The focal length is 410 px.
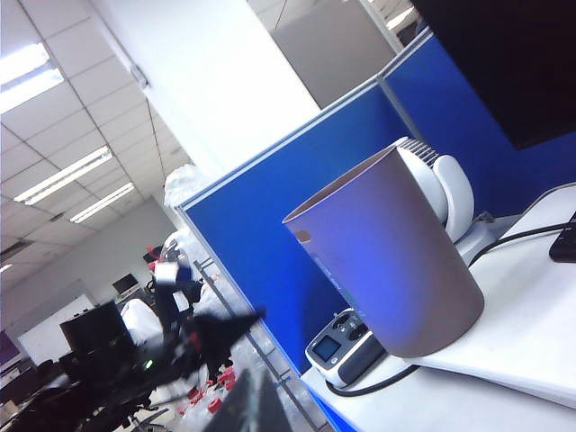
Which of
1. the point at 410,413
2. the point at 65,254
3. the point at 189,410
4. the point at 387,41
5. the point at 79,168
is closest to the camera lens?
the point at 410,413

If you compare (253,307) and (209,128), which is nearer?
(253,307)

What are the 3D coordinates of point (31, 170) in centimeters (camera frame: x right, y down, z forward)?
(-259.3, -43.7, 408.2)

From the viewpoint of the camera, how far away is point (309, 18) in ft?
7.432

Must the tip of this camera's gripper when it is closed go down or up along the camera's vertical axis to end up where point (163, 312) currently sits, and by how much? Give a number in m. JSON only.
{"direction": "down", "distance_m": 0.074}

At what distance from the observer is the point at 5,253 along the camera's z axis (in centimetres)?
517.0

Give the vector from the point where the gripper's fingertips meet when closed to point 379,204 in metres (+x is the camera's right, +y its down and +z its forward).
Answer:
(0.117, -0.049, 0.415)

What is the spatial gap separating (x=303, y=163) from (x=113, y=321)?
57.9 cm

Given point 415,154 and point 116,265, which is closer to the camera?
point 415,154

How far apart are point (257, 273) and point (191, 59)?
1.573 metres

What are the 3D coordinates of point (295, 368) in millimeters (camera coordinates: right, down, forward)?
(5, 330, 880)

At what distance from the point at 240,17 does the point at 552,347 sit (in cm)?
211.1

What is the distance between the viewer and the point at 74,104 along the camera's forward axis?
361.6 centimetres

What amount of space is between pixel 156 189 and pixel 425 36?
541.3cm

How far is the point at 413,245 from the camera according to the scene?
52.4 centimetres

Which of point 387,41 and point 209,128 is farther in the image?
point 387,41

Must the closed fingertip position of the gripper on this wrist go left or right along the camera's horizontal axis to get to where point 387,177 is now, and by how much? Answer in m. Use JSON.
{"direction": "right", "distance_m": 0.128}

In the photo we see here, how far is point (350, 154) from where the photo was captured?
982 mm

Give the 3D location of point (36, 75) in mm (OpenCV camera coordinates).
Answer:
(-1857, -1009, 2969)

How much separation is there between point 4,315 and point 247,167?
5.712 meters

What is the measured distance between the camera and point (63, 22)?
272.8 centimetres

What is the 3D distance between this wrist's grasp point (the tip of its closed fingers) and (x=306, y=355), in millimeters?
778

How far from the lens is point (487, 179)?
0.937m

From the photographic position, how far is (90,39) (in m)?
3.044

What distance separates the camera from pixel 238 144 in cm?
209.8

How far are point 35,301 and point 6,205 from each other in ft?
5.034

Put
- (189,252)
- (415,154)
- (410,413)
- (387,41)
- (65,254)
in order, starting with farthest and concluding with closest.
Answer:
(65,254) > (387,41) > (189,252) > (415,154) > (410,413)
